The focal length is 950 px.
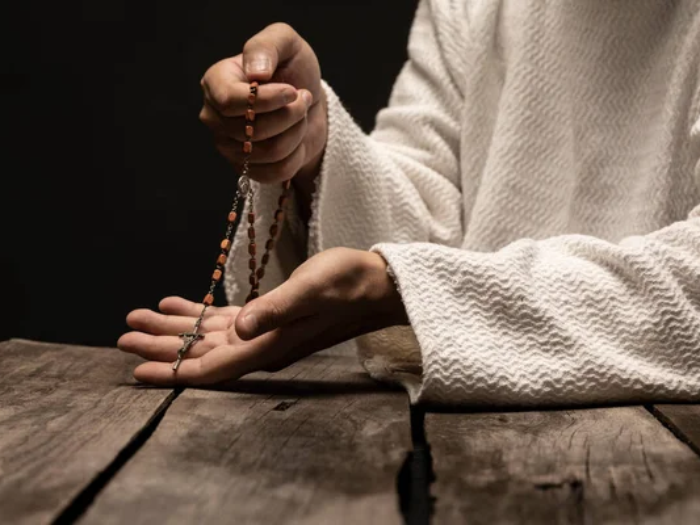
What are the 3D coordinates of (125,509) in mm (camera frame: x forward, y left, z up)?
(473, 112, -124)

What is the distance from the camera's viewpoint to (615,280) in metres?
0.77

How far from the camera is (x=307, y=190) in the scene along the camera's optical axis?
1065 mm

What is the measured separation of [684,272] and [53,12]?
144 centimetres

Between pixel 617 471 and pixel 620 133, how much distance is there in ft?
2.17

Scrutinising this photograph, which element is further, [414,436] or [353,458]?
[414,436]

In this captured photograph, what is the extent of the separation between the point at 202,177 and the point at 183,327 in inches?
39.7

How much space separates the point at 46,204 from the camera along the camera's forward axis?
1.85 metres

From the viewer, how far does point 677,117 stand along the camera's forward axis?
106 cm

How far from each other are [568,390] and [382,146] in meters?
0.57

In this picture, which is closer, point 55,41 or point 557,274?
point 557,274

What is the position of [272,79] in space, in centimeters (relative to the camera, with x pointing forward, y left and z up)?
(95, 8, 18)

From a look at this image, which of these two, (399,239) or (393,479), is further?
(399,239)

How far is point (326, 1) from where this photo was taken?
1.77m

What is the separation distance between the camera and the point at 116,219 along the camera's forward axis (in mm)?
1839

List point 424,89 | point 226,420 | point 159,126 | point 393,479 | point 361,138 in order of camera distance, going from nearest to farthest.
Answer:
1. point 393,479
2. point 226,420
3. point 361,138
4. point 424,89
5. point 159,126

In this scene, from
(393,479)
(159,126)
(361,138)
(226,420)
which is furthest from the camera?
(159,126)

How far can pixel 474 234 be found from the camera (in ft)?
3.74

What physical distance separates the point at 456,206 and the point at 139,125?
2.73 ft

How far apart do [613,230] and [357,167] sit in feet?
1.03

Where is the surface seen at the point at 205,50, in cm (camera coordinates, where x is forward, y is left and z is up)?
(180, 27, 40)

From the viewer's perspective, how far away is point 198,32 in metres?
1.79

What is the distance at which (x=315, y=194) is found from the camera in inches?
40.5
